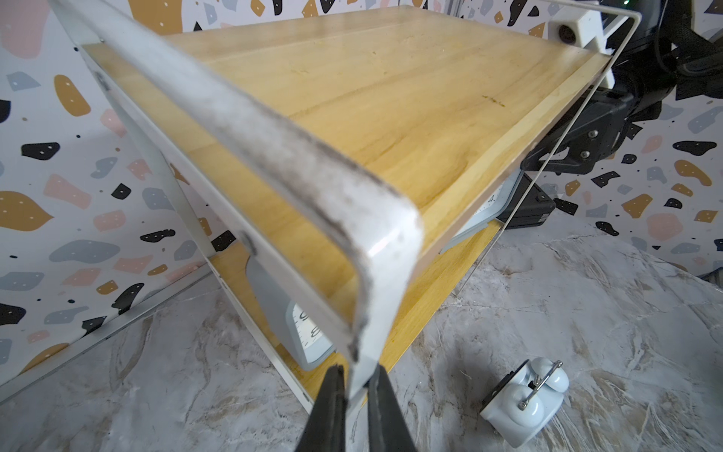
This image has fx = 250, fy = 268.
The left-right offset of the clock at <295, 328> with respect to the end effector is 3.8 centimetres left.
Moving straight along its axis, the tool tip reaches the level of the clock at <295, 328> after 5.3 centimetres.
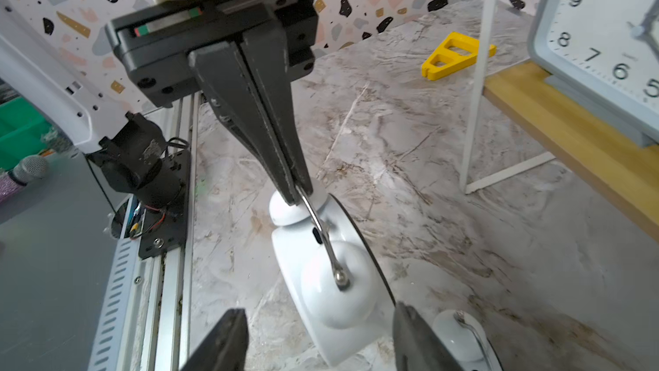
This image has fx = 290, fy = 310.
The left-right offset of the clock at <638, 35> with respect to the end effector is 20.7 centimetres right.
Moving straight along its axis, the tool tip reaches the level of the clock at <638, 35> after 14.4 centimetres.
